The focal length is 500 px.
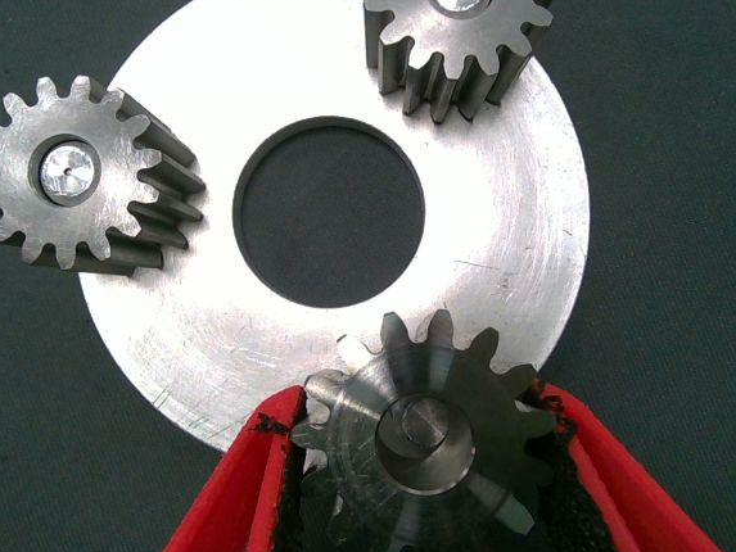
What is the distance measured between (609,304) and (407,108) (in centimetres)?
7.9

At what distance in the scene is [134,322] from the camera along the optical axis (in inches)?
5.27

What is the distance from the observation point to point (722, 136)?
0.468ft

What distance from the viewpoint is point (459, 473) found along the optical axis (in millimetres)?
75

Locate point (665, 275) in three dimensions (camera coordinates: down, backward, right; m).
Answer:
(0.000, -0.139, 0.086)

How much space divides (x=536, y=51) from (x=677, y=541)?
0.130 m

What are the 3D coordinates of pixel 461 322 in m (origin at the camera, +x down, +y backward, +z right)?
(0.013, -0.132, 0.025)

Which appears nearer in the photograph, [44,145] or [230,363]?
[44,145]

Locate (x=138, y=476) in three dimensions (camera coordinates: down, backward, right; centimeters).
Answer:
(5.6, -13.8, -6.4)

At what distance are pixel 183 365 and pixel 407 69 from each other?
9.5 cm

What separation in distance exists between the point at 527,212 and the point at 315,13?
0.264 ft

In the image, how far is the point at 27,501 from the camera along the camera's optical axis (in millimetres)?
140

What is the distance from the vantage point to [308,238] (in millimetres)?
140

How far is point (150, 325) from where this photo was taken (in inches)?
5.27

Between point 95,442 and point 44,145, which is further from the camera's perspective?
point 95,442

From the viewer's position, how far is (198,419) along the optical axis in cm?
13.3

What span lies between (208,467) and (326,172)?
0.293 feet

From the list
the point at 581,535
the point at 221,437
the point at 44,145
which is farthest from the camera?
the point at 221,437

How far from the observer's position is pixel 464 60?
0.109 metres

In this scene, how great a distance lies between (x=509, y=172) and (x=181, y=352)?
101mm

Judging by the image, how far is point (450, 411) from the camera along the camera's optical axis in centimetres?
7.8

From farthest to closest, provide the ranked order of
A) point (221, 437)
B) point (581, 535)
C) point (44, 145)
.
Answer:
point (221, 437) > point (44, 145) > point (581, 535)
